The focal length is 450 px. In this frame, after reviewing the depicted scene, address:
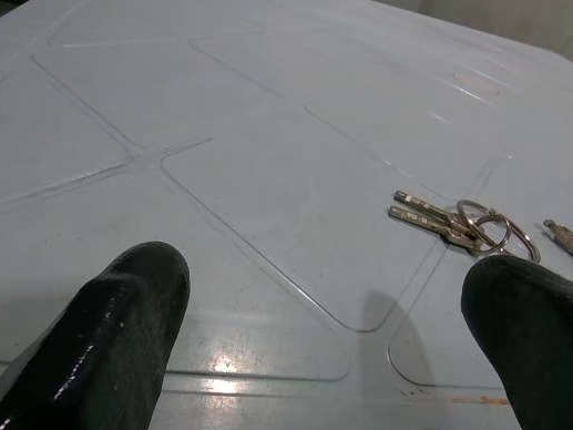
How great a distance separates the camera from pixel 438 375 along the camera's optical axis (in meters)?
0.127

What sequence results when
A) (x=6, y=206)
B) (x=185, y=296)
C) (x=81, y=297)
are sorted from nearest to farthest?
(x=81, y=297), (x=185, y=296), (x=6, y=206)

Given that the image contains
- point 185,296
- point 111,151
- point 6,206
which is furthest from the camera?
point 111,151

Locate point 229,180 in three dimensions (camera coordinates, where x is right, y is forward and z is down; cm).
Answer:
(-2.3, 18.5, -1.4)

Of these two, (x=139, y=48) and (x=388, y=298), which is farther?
(x=139, y=48)

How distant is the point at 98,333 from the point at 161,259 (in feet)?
0.100

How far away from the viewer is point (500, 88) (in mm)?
476

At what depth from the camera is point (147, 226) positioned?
0.486ft

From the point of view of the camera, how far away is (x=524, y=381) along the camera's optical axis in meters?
0.080

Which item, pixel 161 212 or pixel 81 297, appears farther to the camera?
pixel 161 212

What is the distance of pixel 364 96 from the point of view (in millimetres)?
326

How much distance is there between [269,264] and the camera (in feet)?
0.487

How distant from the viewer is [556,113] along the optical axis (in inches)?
17.64

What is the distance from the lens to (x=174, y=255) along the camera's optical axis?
9.9 centimetres

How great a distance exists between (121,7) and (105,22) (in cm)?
5.2

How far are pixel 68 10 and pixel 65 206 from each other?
0.229 m

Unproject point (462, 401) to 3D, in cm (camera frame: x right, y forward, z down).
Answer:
(4.8, 12.1, 5.1)

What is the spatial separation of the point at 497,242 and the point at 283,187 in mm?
99

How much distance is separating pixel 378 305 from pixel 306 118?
14.5 centimetres

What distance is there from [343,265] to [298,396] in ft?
0.188

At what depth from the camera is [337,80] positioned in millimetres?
343

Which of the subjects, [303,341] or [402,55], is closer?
[303,341]

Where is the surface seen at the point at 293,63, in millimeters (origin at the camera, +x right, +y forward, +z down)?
(5, 348, -115)
